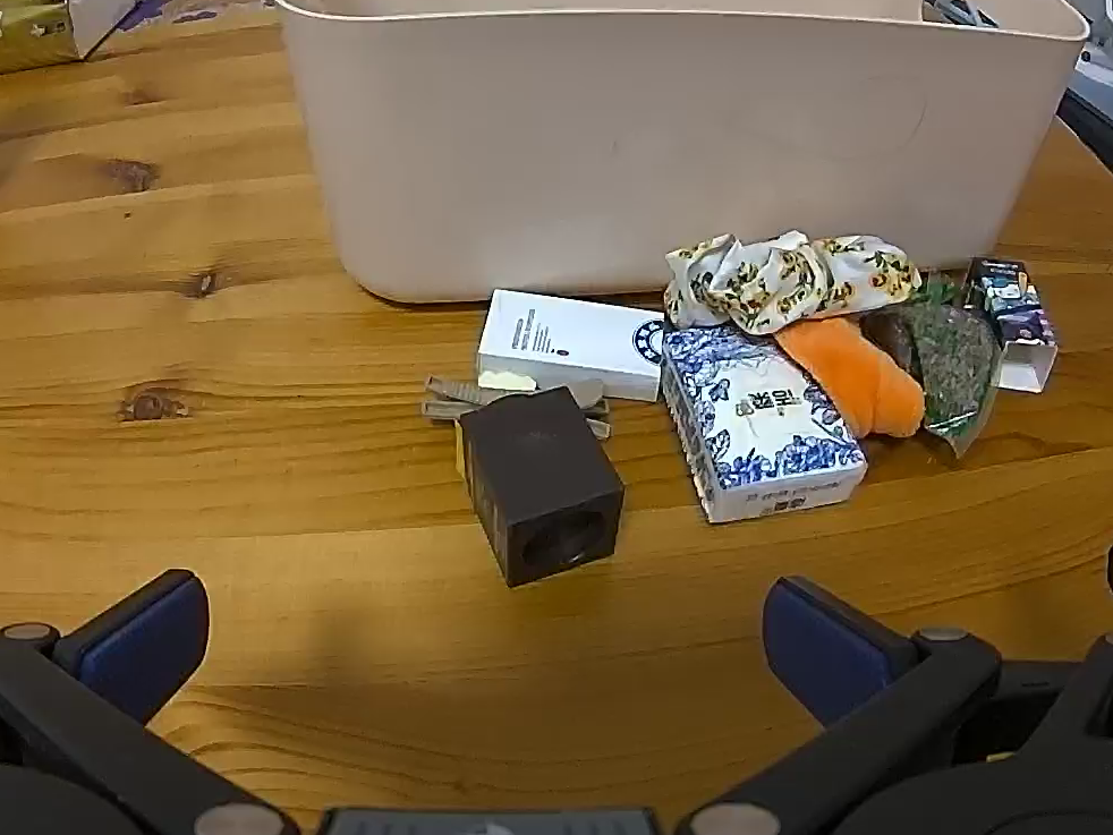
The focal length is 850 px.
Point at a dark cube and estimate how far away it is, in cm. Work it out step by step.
Location: (546, 495)
Endpoints: (504, 396), (578, 564)
Size in pixels = √((578 - 504)² + (564 - 396)²) = 184 px
Actual size ≈ 5.0 cm
Distance = focal length × actual size / size in pixels = 850 × 5.0 / 184 = 23.1 cm
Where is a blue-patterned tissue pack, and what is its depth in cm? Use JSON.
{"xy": [767, 443], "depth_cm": 23.1}
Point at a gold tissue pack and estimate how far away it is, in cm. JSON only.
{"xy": [11, 9], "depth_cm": 46.3}
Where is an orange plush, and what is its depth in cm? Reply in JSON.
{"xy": [874, 392], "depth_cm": 23.4}
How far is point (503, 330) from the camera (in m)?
0.276
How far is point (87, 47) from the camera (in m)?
0.493
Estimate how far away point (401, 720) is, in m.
0.201
